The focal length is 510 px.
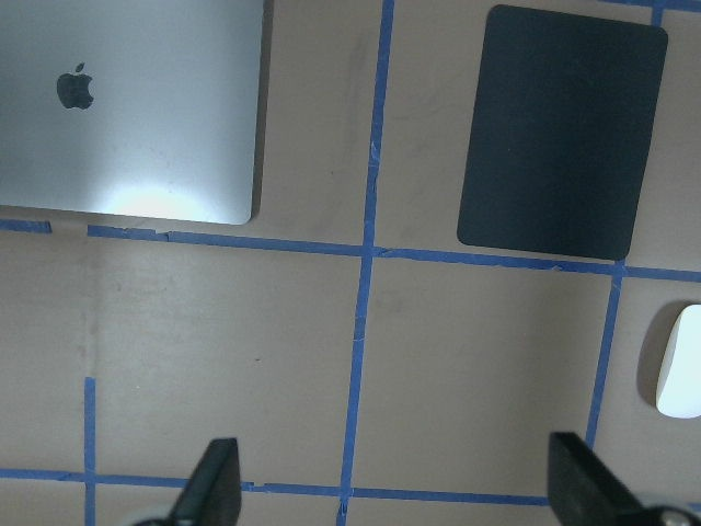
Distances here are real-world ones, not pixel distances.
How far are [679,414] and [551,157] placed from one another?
0.926ft

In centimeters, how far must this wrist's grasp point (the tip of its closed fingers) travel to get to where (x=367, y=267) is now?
31.0

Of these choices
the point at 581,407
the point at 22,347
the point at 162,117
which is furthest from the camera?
the point at 581,407

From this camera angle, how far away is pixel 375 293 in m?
0.469

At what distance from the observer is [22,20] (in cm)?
41.3

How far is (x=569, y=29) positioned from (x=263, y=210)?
0.311m

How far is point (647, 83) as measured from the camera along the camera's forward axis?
1.477 feet

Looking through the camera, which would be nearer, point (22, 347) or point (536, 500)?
point (22, 347)

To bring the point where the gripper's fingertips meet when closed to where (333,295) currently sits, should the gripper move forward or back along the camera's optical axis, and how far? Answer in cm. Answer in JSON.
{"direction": "forward", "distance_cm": 30.8}

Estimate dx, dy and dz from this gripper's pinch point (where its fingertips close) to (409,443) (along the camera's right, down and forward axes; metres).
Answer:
(0.040, 0.119, 0.335)

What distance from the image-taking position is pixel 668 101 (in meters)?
0.453

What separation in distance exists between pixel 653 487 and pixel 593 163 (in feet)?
1.103

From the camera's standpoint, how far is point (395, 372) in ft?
1.582

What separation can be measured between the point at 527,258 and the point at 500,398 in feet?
0.457

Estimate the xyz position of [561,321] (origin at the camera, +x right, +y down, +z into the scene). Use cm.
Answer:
(19.4, 5.9, 48.2)

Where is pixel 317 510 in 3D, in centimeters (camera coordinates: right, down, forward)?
(-4.0, 24.8, 50.1)

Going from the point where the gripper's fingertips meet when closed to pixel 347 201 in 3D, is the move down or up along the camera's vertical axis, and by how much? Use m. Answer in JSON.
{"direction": "up", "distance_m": 0.113}

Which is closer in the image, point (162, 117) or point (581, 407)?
point (162, 117)

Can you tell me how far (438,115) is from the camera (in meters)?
0.446

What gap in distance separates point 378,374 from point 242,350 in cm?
13.0

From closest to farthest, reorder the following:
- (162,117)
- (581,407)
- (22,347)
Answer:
1. (162,117)
2. (22,347)
3. (581,407)

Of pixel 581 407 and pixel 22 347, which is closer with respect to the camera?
pixel 22 347

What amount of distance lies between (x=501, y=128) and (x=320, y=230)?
18.5cm

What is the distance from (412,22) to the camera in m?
0.433

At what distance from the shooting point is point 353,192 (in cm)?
45.4

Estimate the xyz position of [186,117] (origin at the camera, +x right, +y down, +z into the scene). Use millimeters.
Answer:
(-145, -121, 432)

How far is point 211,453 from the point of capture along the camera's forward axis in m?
0.134
